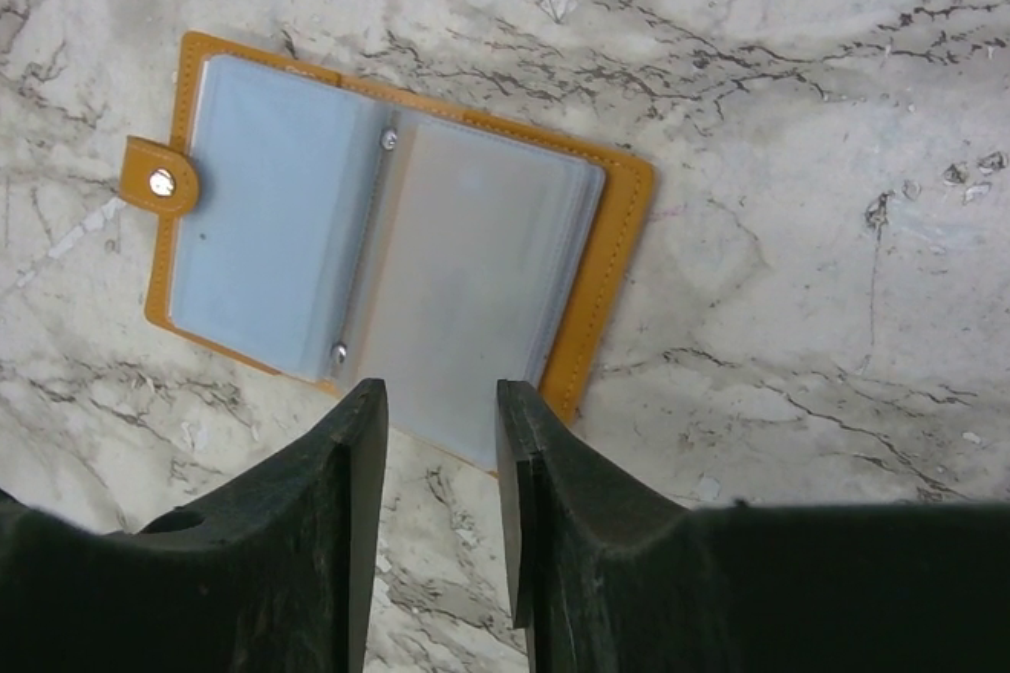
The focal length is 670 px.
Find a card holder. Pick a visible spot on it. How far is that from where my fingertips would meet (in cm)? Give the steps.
Where the fingertips would meet: pixel (442, 392), depth ≈ 14.9 cm
Card holder: pixel (398, 233), depth ≈ 19.8 cm
Forward = object depth − fingertip depth = 19.8 − 14.9 = 4.9 cm
Right of the fingertips ≈ -1.5 cm
Down from the fingertips ≈ -4.1 cm
Distance = √(forward² + right² + down²) = √(4.9² + (-1.5)² + (-4.1)²) = 6.6 cm
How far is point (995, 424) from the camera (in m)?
0.155
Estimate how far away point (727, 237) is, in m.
0.172
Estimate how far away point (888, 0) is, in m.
0.151
